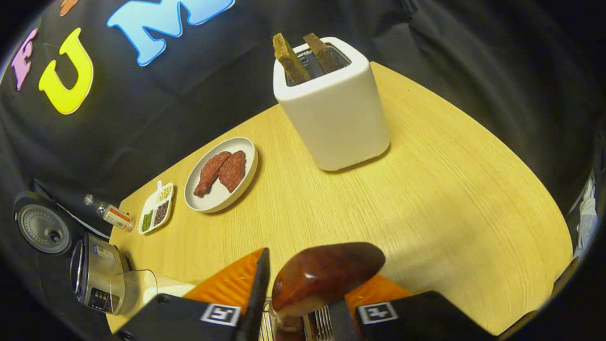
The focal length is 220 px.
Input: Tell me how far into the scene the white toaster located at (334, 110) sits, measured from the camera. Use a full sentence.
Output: As far as I can tell, the white toaster located at (334, 110) is 0.226 m from the camera.
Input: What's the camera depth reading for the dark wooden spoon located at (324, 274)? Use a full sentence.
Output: The distance between the lens and the dark wooden spoon located at (324, 274) is 0.061 m.
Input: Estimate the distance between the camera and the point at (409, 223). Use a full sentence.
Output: In camera coordinates, the point at (409, 223) has a depth of 0.220 m.
